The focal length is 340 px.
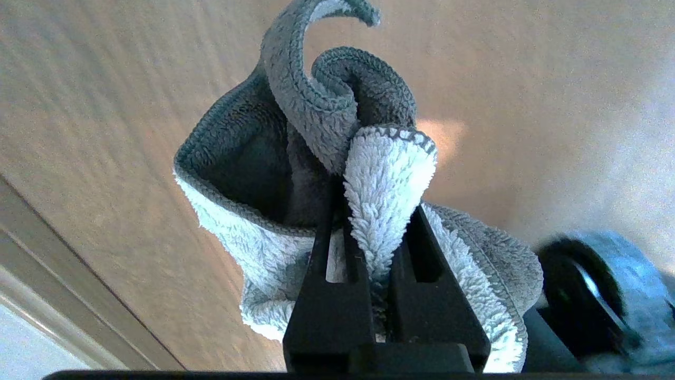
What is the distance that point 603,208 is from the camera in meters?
0.45

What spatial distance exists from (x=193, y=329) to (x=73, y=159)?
313 mm

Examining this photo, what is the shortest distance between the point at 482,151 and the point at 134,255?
395 mm

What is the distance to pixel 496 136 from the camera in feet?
1.14

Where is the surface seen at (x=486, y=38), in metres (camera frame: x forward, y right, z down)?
(0.276, 0.121, -0.128)

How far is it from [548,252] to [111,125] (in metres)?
0.52

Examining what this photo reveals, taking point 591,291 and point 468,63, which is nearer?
point 468,63

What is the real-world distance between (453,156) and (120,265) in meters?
0.39

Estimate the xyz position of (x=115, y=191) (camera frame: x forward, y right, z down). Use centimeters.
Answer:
(32.2, -20.8, -0.4)

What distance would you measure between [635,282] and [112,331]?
605 mm

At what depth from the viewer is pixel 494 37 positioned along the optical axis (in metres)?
0.28

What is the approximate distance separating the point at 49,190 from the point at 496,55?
1.345ft

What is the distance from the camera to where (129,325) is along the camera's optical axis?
0.44m

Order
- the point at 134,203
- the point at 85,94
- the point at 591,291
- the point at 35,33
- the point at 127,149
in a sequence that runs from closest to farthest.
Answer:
the point at 35,33
the point at 85,94
the point at 127,149
the point at 134,203
the point at 591,291

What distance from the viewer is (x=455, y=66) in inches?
11.35

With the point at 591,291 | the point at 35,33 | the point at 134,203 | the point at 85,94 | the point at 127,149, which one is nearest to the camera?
the point at 35,33

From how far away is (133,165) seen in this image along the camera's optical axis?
30.6 cm

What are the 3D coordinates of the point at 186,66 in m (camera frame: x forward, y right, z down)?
(0.255, -0.112, -0.097)

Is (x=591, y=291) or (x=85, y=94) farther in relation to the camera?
(x=591, y=291)

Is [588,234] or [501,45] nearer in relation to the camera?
[501,45]

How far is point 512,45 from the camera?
11.15 inches

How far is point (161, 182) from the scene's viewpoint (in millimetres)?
323

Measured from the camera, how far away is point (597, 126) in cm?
35.5
